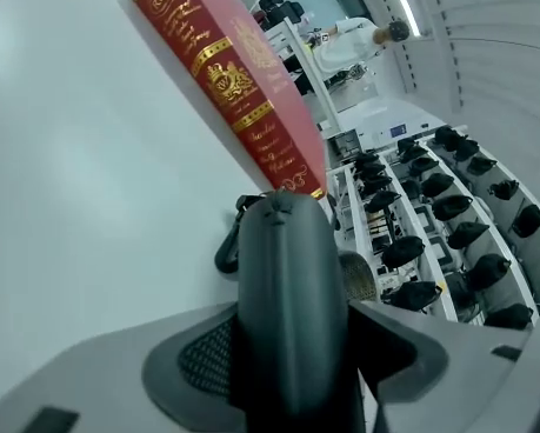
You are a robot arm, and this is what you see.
Input: From the camera, how far is pixel 451,294 in inches?
Output: Approximately 25 inches.
Input: Tell me how far it is between pixel 451,294 and pixel 446,104. Use inches.
Output: Approximately 138 inches.
Input: Distance from camera to pixel 275,125: does it exceed 2 inches? Return a boolean.
Output: True
Input: whats closer to the camera pixel 286,164 or pixel 261,360
Output: Pixel 261,360.
Input: How far off is pixel 446,104 from whoever took this picture in inches?
Output: Approximately 75 inches.
Input: Say the depth of pixel 306,134. Use inches.
Output: Approximately 8 inches.
Input: If you stretched a string from pixel 255,97 straight to pixel 261,360, how long would it be in inches?
Output: Approximately 7 inches.
Input: Guess how far pixel 255,97 is from the lens. Use inches.
Output: Approximately 5 inches.
